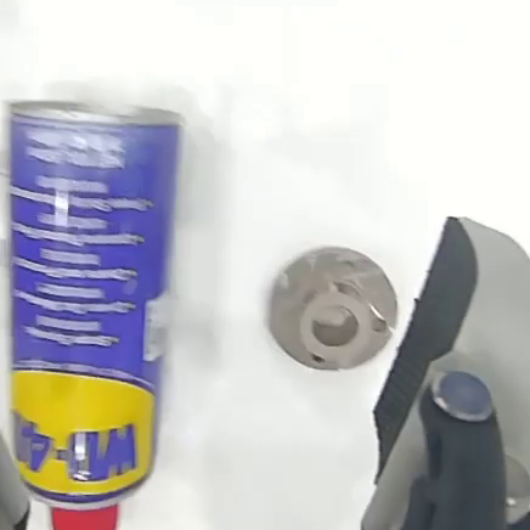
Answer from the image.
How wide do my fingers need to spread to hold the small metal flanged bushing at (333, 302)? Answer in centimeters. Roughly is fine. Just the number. 5
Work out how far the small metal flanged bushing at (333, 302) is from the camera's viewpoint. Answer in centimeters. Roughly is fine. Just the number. 25
